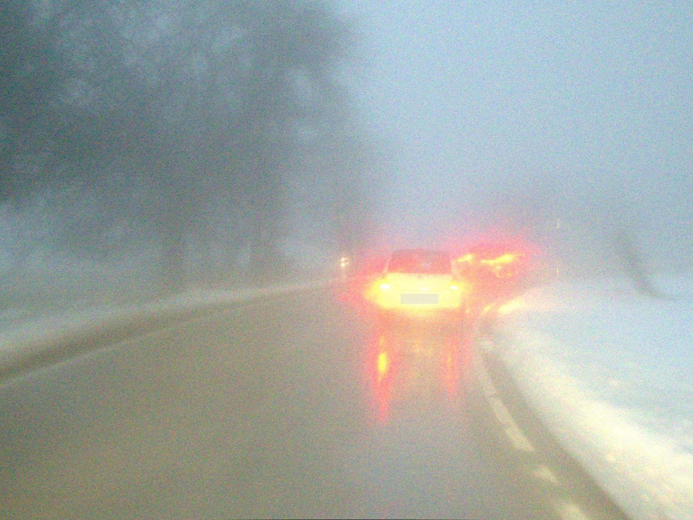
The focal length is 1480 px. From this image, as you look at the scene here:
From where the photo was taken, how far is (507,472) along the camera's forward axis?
382 inches

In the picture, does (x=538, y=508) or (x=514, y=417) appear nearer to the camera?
(x=538, y=508)

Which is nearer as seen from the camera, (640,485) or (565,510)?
(565,510)

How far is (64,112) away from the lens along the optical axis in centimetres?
2206

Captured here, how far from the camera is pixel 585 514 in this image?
8.37m

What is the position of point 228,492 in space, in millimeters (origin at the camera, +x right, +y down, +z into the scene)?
(-685, 1343, 8644)

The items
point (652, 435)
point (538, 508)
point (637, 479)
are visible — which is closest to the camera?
point (538, 508)

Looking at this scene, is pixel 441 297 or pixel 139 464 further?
pixel 441 297

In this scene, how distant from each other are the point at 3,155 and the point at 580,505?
14.0m

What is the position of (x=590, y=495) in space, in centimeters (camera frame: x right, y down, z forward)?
(146, 141, 892)

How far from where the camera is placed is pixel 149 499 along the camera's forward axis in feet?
27.7

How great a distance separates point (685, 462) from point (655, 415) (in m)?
2.47

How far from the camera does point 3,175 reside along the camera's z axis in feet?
68.4

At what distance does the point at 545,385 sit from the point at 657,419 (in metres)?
4.22

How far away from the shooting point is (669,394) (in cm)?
1432

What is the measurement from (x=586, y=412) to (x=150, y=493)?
222 inches

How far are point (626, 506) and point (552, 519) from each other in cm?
78

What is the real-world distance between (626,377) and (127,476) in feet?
26.3

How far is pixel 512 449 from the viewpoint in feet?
35.3

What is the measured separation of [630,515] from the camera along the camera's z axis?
27.3 feet

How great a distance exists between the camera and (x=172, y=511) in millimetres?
8211

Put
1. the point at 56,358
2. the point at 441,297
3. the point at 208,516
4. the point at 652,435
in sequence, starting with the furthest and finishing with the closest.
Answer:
the point at 441,297 → the point at 56,358 → the point at 652,435 → the point at 208,516

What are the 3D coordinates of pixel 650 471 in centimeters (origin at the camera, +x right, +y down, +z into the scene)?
(202, 139, 988)
